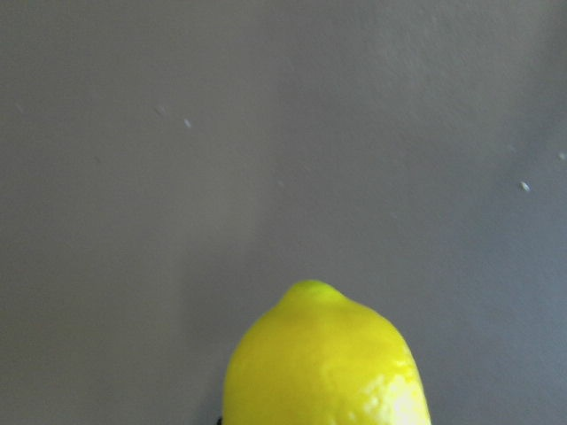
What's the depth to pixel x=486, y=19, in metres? 0.211m
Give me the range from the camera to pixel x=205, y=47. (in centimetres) 21.8cm
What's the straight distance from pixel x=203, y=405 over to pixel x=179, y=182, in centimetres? 11.2cm
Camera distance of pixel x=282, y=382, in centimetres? 11.1cm
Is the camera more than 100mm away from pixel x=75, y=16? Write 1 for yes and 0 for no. 1
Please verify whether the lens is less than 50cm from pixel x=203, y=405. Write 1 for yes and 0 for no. 1
